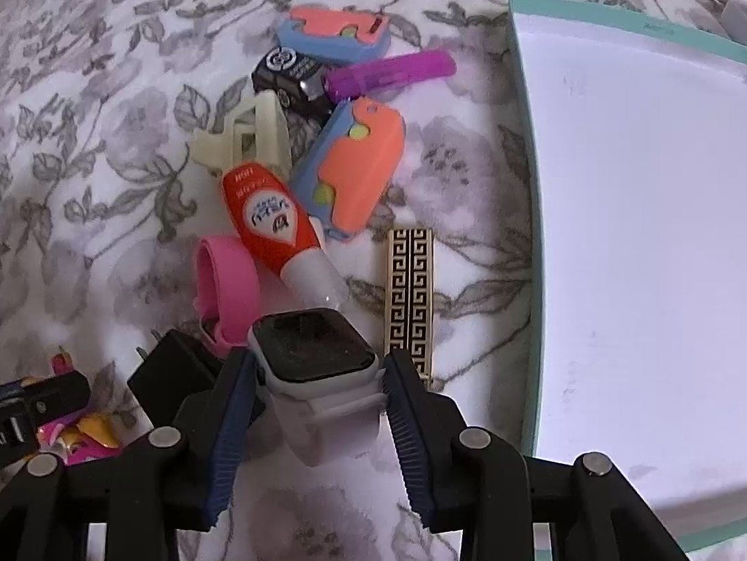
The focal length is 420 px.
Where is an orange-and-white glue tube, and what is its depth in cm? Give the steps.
Location: (270, 221)
Opposite edges: (257, 259), (309, 220)
Span in the image = √((309 - 257)² + (259 - 220)²) = 65 px
Physical span ≈ 2.6 cm
Depth = focal length · physical span / span in the image = 420 · 2.6 / 65 = 16.8 cm
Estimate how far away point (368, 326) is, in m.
0.188
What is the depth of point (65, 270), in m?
0.246
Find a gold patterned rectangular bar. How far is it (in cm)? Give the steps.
Location: (407, 320)
Opposite edges: (386, 303), (432, 304)
Span in the image = √((432 - 386)² + (304 - 303)²) = 46 px
Physical span ≈ 2.0 cm
Depth = focal length · physical span / span in the image = 420 · 2.0 / 46 = 18.3 cm
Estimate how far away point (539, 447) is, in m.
0.146
